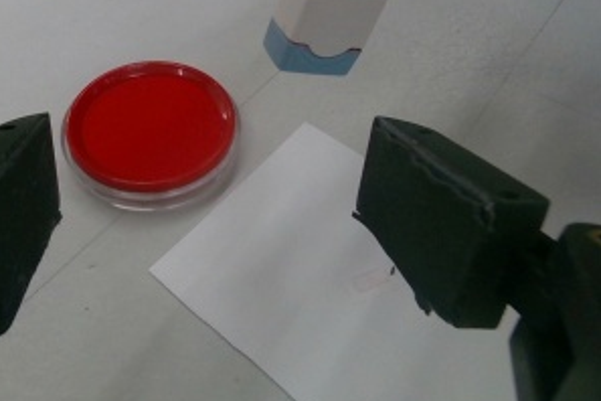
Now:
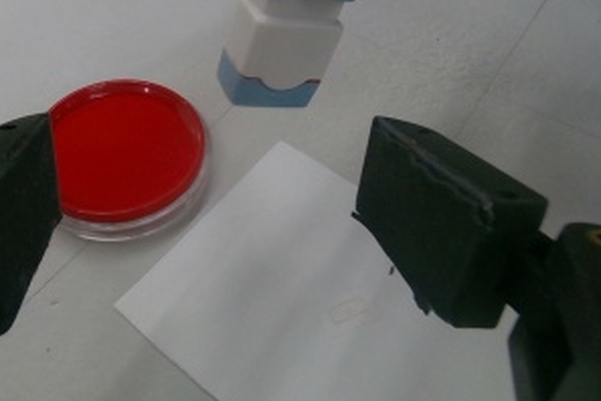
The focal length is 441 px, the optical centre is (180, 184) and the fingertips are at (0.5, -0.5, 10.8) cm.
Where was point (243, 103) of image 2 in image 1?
[289, 69]
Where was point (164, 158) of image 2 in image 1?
[196, 135]
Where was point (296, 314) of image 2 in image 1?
[320, 284]
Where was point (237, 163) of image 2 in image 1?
[265, 141]
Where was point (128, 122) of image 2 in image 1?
[161, 101]
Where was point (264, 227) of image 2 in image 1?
[290, 203]
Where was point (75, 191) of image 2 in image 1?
[112, 163]
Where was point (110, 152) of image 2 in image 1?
[144, 128]
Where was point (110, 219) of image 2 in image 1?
[145, 189]
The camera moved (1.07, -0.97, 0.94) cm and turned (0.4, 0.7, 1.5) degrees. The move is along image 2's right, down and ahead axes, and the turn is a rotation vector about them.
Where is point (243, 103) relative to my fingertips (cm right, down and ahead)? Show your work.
Match in image 1: (289, 69)
Lens distortion: small
Without the rotation = (289, 69) rotated by (-0.4, -0.7, -1.5) degrees = (280, 70)
Disparity in x = 280 - 243 = 37 px
Pixels from centre = 280 - 180 = 100 px
Depth = (focal length * move right - pixels from centre * move ahead) / disparity = (441 * 1.07 - 100 * 0.94) / 37 = (471.87 - 94) / 37 = 377.87 / 37 = 10.2 cm
Right of the camera = (x - centre x) * depth / focal length = (243 - 180) * 10.2 / 441 = 1.5 cm
Down from the camera = (y - centre y) * depth / focal length = (103 - 184) * 10.2 / 441 = -1.9 cm
Offset = (right, down, depth) - fingertips = (1.5, -1.9, 10.2) - (0.5, -0.5, 10.8) = (1.0, -1.4, -0.6) cm
Would closing now pinch that exact spot? maybe
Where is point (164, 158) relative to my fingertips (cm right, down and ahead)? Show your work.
Match in image 1: (196, 135)
Lens distortion: small
Without the rotation = (196, 135) rotated by (-0.4, -0.7, -1.5) degrees = (189, 138)
Disparity in x = 189 - 164 = 25 px
Pixels from centre = 189 - 180 = 9 px
Depth = (focal length * move right - pixels from centre * move ahead) / disparity = (441 * 1.07 - 9 * 0.94) / 25 = (471.87 - 8.46) / 25 = 463.41 / 25 = 18.5 cm
Right of the camera = (x - centre x) * depth / focal length = (164 - 180) * 18.5 / 441 = -0.7 cm
Down from the camera = (y - centre y) * depth / focal length = (158 - 184) * 18.5 / 441 = -1.1 cm
Offset = (right, down, depth) - fingertips = (-0.7, -1.1, 18.5) - (0.5, -0.5, 10.8) = (-1.2, -0.6, 7.7) cm
Would closing now pinch that exact spot? no
